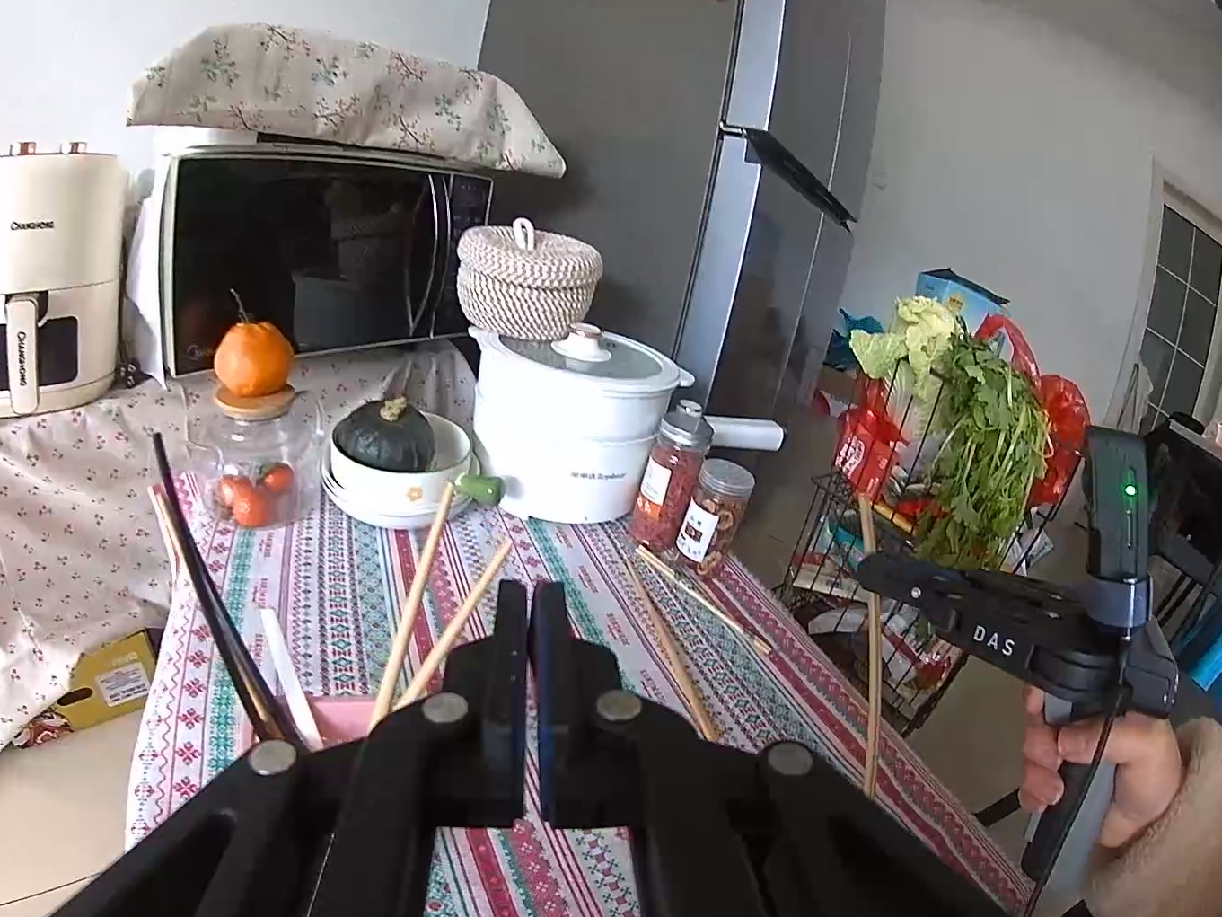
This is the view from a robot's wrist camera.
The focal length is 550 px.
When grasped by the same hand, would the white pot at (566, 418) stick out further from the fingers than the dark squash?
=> yes
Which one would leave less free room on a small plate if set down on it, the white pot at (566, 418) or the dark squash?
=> the white pot
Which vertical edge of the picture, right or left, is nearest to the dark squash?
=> left
